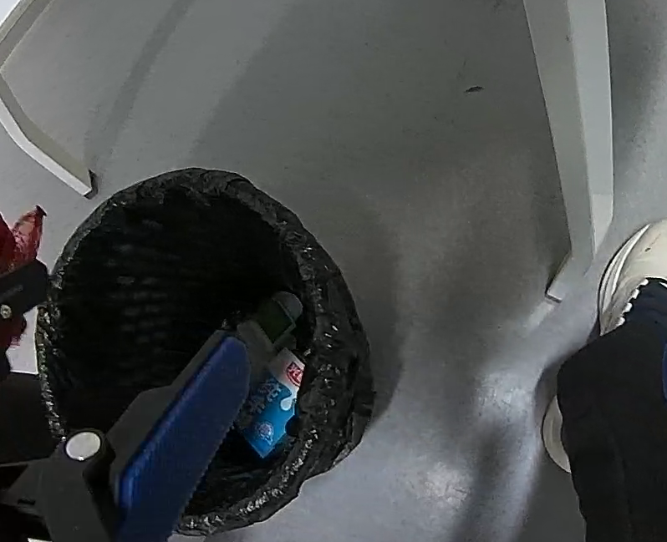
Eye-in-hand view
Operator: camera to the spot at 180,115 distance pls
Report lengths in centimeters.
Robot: 71.8 centimetres
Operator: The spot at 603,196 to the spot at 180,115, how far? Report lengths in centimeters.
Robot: 61.1 centimetres
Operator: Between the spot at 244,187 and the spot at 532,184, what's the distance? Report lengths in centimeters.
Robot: 36.1 centimetres
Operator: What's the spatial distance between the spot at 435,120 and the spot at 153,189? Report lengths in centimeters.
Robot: 37.8 centimetres
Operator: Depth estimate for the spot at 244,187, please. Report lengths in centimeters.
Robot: 35.6 centimetres
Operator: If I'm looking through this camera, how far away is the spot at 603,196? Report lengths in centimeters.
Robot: 30.0 centimetres
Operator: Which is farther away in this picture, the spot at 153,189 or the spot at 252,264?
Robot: the spot at 252,264
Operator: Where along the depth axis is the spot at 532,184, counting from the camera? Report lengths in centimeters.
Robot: 56.2 centimetres
